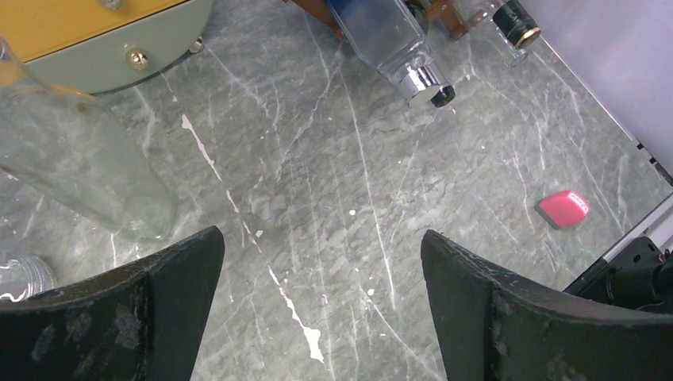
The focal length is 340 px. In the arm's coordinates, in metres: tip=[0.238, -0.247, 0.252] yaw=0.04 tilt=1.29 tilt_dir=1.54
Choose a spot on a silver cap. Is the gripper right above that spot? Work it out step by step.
Silver cap: pixel (421, 83)
Where the gripper would land: (281, 293)
Gap right in the picture ≈ 0.102 m
Gap up in the picture ≈ 0.167 m
Picture right, in the arm's axes = (cos(yaw), sin(yaw)) = (cos(0.04), sin(0.04)) = (0.999, 0.040)
Picture up, in the arm's axes = (-sin(yaw), cos(yaw)) = (-0.040, 0.999)
Move = gap right × picture right + gap up × picture up = 0.102 × (0.999, 0.040) + 0.167 × (-0.040, 0.999) = (0.095, 0.171) m
New position = tip + move = (0.238, -0.247) + (0.095, 0.171) = (0.333, -0.076) m
Length of the move = √(0.095² + 0.171²) = 0.196 m
Lined up (within 0.02 m)? 0.196 ≥ 0.02, so no
